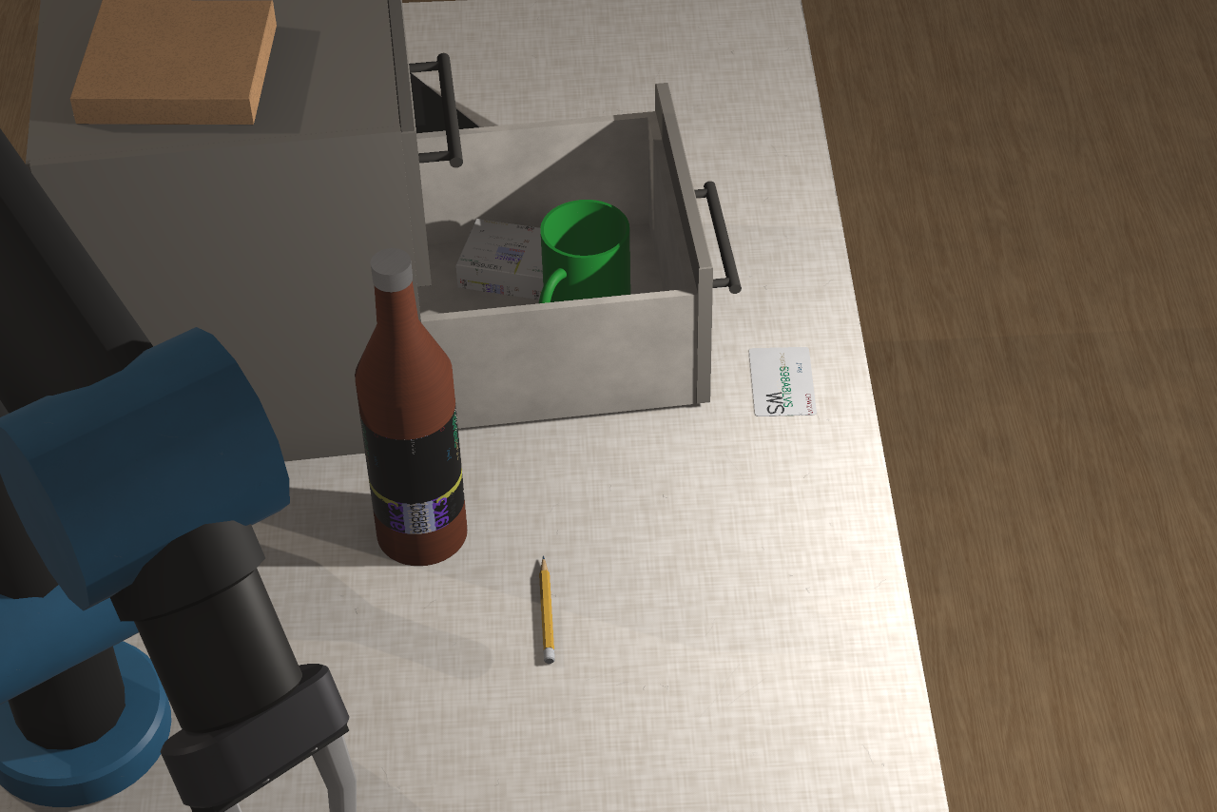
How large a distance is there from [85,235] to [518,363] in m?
0.383

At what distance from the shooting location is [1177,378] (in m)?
2.850

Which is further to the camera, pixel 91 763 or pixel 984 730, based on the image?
pixel 984 730

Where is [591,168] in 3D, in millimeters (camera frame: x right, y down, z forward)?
(-15, -220, 2059)

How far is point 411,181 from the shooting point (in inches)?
68.07

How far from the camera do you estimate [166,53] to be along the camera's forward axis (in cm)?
171.5

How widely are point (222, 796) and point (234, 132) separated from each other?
0.673m

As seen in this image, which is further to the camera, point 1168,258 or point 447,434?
point 1168,258

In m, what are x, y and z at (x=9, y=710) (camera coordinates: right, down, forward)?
(-0.456, 0.232, 1.688)

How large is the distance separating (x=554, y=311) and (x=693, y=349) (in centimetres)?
13.2

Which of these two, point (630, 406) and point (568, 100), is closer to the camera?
point (630, 406)

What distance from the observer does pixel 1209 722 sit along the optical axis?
2467 mm

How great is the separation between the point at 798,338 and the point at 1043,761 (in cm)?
68.8

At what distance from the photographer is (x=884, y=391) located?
284.3 cm

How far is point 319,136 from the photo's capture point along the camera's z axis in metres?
1.679

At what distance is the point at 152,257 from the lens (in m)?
1.737

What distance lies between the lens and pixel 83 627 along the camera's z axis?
5.149ft

